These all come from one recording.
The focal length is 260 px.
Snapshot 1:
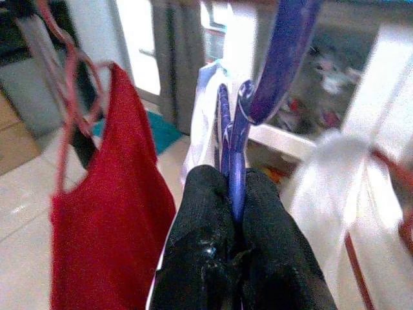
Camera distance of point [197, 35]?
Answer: 101 centimetres.
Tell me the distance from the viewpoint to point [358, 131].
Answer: 56 centimetres.
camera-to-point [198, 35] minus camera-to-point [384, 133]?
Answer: 48 centimetres.
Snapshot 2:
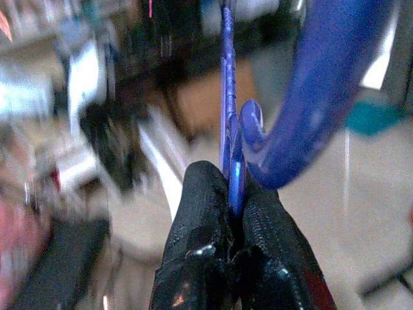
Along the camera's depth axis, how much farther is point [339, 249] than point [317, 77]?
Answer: 83 centimetres.
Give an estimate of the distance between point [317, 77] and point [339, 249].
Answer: 99 centimetres.
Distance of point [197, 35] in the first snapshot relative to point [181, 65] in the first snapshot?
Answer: 15 centimetres.
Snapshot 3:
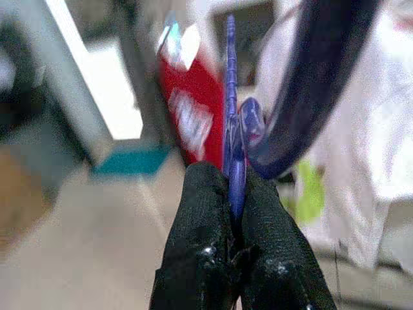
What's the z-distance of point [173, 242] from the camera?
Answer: 6 centimetres.
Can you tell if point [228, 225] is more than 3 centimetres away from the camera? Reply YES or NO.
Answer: YES.
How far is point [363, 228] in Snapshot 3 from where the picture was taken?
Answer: 51 centimetres.
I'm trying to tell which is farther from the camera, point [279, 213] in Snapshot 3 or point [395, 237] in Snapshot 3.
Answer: Point [395, 237] in Snapshot 3.
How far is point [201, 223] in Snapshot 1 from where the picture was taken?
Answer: 6 centimetres.
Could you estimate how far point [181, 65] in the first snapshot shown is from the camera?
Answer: 110 centimetres.
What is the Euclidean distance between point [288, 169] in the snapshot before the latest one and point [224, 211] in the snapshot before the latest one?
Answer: 2 centimetres.
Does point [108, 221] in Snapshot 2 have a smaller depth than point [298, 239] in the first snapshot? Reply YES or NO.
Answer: NO.
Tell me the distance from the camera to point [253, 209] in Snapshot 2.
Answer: 7 centimetres.
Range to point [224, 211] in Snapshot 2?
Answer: 7 centimetres.
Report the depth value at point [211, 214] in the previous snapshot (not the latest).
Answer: 6 centimetres.
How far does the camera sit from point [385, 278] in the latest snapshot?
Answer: 81 centimetres.
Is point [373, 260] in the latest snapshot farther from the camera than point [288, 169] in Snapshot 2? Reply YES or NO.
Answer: YES.
